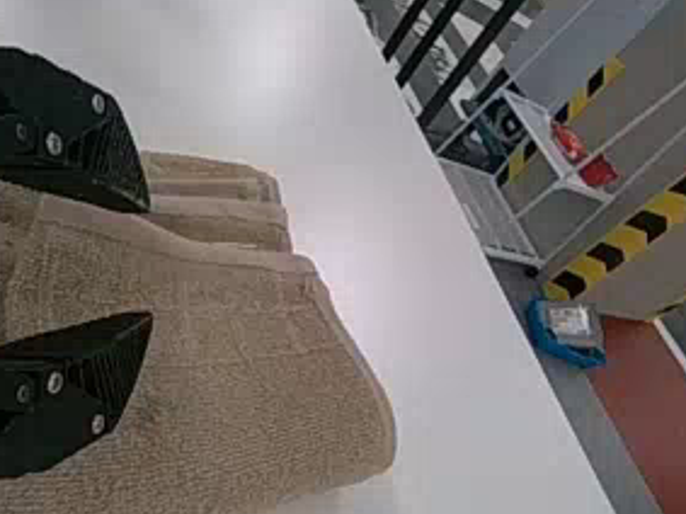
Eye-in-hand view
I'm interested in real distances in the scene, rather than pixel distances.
Report the point-to-point distance between the spot at (435, 32) and the spot at (401, 214).
2.17 m.
Depth reading at the spot at (556, 13)?
2.35 m.
From this vantage point, how far off is the spot at (401, 214)?
0.48 m.
Tell me the distance from the viewpoint to the spot at (655, 180).
1.95 m.
What depth would a depth sensor at the camera report for the spot at (338, 122)?
0.53 m.
Please report the distance between the lens and the spot at (573, 207).
2.19 m.
